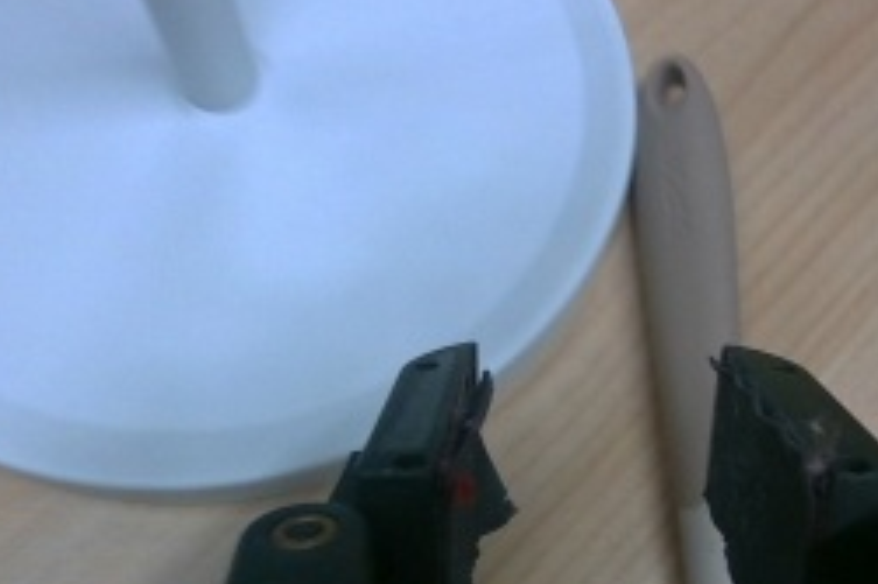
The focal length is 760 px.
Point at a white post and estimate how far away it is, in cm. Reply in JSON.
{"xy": [222, 57], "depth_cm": 17.7}
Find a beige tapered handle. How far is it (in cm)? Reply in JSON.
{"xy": [680, 190], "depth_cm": 18.7}
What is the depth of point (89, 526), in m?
0.165
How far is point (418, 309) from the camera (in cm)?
17.7
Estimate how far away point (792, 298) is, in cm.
19.5
